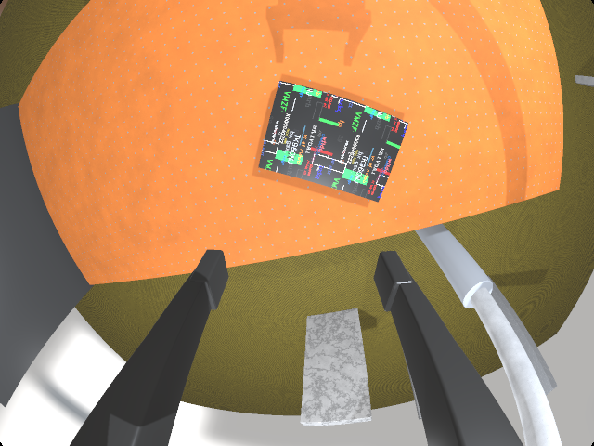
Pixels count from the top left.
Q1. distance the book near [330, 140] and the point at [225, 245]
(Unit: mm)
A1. 258 mm.

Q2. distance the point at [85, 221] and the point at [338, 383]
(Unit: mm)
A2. 1498 mm.

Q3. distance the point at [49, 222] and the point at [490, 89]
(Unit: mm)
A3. 1126 mm.

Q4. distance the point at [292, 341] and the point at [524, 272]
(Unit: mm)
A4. 2488 mm.

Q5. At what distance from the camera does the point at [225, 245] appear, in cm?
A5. 40.2 cm.

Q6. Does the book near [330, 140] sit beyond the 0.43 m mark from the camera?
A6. Nope.

